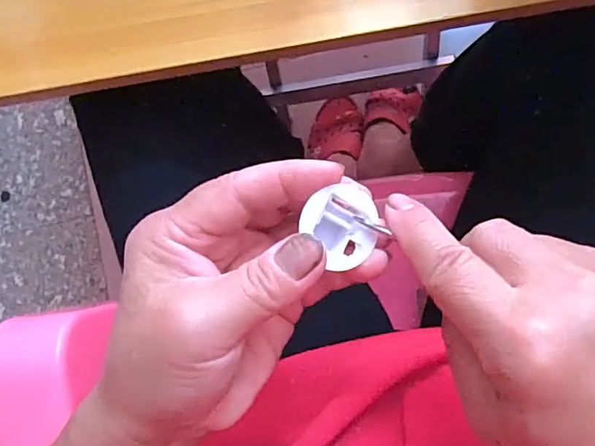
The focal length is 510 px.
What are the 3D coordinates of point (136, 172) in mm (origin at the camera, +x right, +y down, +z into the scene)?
(-122, -38, 387)

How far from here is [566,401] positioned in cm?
14.3

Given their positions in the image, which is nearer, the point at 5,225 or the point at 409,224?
the point at 409,224

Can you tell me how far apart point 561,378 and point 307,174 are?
0.105 meters

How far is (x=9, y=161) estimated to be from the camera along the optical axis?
0.832 metres

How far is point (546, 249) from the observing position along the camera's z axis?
0.559ft

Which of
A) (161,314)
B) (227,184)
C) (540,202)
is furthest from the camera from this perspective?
(540,202)

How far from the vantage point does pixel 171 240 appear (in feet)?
0.627

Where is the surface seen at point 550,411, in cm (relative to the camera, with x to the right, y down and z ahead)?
(7.3, 5.5, 14.4)

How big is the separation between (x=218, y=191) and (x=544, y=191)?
333 millimetres

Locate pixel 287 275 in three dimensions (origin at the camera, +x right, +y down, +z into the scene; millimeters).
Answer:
(-3, 19, 181)

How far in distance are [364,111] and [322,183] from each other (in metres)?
0.583

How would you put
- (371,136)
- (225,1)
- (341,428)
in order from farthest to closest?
(371,136), (225,1), (341,428)

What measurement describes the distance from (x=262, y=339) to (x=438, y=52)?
0.611 m

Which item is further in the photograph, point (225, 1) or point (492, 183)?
point (492, 183)

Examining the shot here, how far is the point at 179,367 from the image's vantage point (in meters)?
0.171

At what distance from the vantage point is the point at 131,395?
0.182 meters

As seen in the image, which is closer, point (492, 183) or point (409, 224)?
point (409, 224)

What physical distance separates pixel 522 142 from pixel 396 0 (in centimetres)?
20.1

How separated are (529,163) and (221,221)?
0.337 m

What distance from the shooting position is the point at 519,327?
0.484 feet

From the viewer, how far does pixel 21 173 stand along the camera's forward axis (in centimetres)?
82.4

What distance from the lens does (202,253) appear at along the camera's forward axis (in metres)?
0.197
